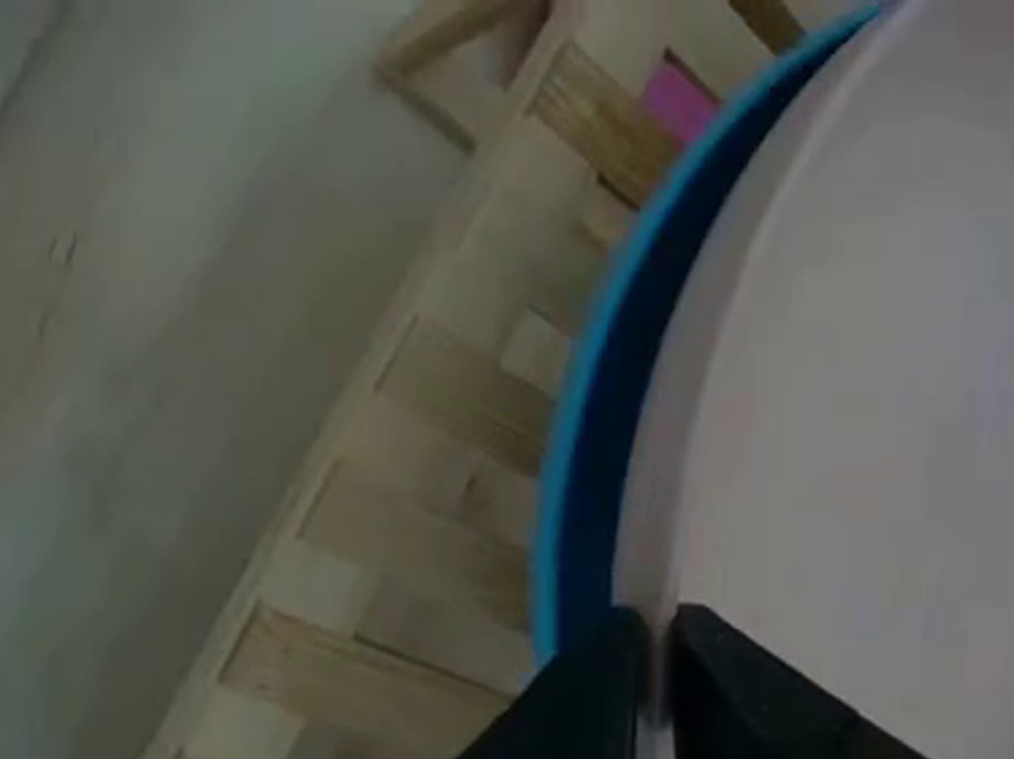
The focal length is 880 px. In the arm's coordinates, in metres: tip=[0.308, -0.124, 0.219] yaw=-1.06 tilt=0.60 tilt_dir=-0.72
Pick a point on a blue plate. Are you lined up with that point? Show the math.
Blue plate: pixel (589, 489)
Spot straight below the gripper: (457, 557)
Offset right in the picture ≈ 0.006 m
Offset up in the picture ≈ 0.016 m
Picture right, in the arm's axes = (cos(yaw), sin(yaw)) = (cos(-1.06), sin(-1.06)) = (0.489, -0.872)
Picture up, in the arm's axes = (-sin(yaw), cos(yaw)) = (0.872, 0.489)
Move = offset right * picture right + offset up * picture up = 0.006 * (0.489, -0.872) + 0.016 * (0.872, 0.489) = (0.017, 0.003) m
New position = tip + move = (0.308, -0.124) + (0.017, 0.003) = (0.325, -0.121) m
Length of the move = sqrt(0.017^2 + 0.003^2) = 0.017 m
Lined up (within 0.02 m)? 0.017 < 0.02, so yes
